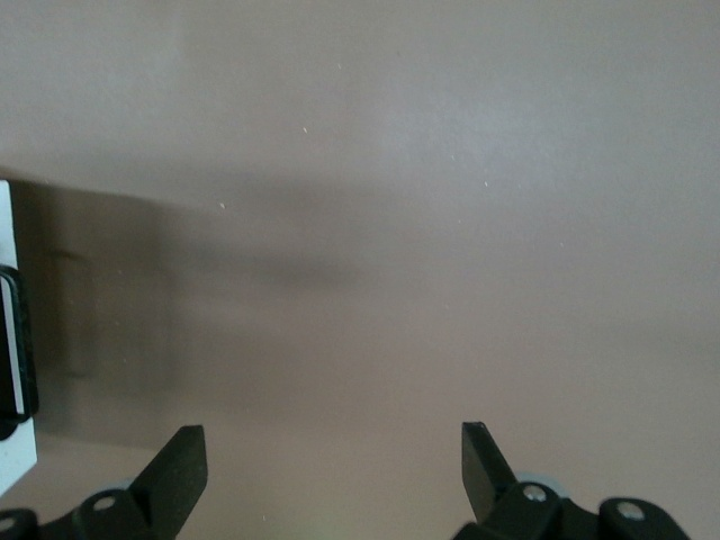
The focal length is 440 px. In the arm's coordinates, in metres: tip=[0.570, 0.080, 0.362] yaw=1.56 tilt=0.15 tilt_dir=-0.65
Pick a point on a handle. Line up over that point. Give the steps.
Handle: at (23, 361)
Where the gripper would land: (378, 250)
Offset right in the picture: about -0.339 m
Offset up in the picture: about -0.086 m
Picture right, in the arm's axes = (cos(yaw), sin(yaw)) = (cos(1.56), sin(1.56)) = (0.011, 1.000)
Picture up, in the arm's axes = (-sin(yaw), cos(yaw)) = (-1.000, 0.011)
Move = offset right * picture right + offset up * picture up = -0.339 * (0.011, 1.000) + (-0.086) * (-1.000, 0.011) = (0.082, -0.340) m
Target = tip + move = (0.570, 0.080) + (0.082, -0.340) = (0.652, -0.260) m
Distance to move = sqrt(0.082^2 + (-0.340)^2) = 0.350 m
Lined up before moving (within 0.02 m)? 0.350 >= 0.02, so no
